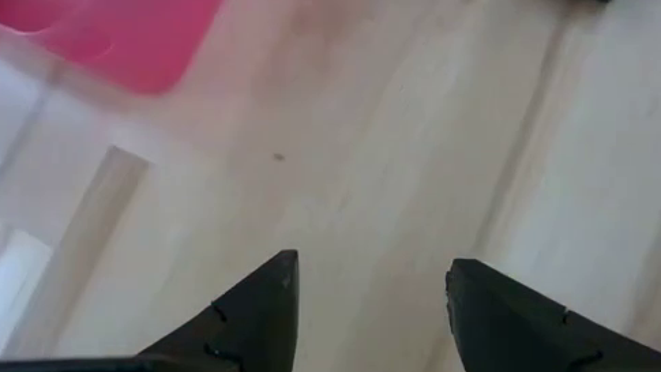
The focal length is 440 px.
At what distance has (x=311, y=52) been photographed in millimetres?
194

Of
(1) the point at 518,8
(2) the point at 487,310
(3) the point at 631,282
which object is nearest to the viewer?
(2) the point at 487,310

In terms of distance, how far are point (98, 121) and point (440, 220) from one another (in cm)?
16.1

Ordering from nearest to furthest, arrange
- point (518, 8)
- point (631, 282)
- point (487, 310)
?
point (487, 310), point (631, 282), point (518, 8)

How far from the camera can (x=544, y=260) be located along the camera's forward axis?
0.159 m

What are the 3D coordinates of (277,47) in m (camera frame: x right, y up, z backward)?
(-0.024, 0.062, -0.197)

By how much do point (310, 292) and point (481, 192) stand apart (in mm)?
77

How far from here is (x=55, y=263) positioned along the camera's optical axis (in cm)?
19.6

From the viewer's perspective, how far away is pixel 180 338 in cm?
6.3

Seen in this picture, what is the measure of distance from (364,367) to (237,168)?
0.312 ft

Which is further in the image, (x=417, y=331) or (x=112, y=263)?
(x=112, y=263)

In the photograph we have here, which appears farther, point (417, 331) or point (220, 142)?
point (220, 142)

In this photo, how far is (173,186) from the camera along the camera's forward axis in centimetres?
19.3

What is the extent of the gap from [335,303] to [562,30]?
14.0 centimetres

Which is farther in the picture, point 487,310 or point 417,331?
point 417,331

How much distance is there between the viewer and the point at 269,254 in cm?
17.8

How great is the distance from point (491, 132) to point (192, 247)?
130 millimetres

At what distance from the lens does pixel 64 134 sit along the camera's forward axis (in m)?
0.209

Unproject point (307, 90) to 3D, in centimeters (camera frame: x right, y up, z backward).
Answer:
(-1.0, 4.1, -19.0)

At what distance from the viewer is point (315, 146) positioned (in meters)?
0.184

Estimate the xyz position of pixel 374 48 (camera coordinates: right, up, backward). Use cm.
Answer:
(1.9, 5.8, -18.8)

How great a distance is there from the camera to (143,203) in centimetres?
19.4
